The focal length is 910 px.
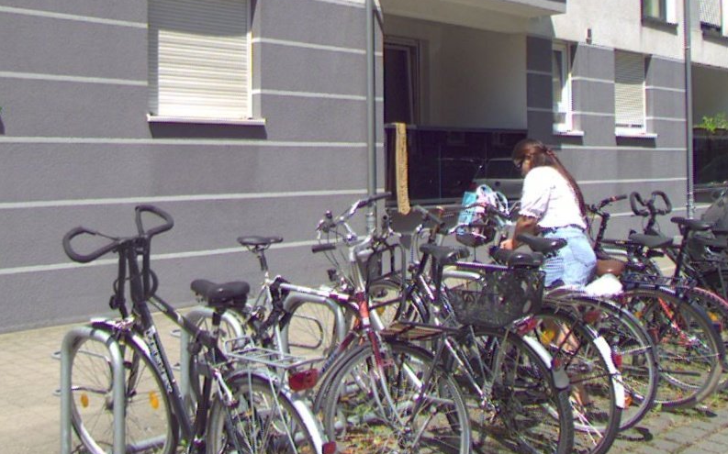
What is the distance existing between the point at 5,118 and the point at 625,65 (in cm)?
1133

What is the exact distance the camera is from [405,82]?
45.5 feet

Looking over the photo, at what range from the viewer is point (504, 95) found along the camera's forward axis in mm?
13225

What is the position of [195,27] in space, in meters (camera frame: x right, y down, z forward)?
(-1.61, -1.82, 8.46)

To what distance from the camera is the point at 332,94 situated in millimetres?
9843

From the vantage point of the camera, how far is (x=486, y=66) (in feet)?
44.0

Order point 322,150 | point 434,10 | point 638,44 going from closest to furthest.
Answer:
point 322,150, point 434,10, point 638,44

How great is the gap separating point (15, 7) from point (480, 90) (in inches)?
315

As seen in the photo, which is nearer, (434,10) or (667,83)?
(434,10)

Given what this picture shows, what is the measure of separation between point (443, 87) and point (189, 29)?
6.12 metres

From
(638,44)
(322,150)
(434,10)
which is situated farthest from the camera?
(638,44)

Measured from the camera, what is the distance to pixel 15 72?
6.85 metres

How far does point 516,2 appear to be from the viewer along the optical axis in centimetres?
1195

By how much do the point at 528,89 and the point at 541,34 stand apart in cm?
78

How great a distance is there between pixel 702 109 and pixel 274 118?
45.3 feet

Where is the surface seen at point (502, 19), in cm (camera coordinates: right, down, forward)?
(180, -267, 1240)

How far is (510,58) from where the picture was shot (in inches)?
517

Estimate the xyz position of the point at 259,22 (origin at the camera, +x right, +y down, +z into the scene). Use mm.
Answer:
(-1046, -1971, 8964)

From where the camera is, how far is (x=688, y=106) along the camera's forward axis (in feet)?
56.0

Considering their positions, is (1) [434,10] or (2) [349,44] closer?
(2) [349,44]

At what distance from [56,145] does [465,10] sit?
6.22 meters

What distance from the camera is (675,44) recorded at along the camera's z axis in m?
16.6
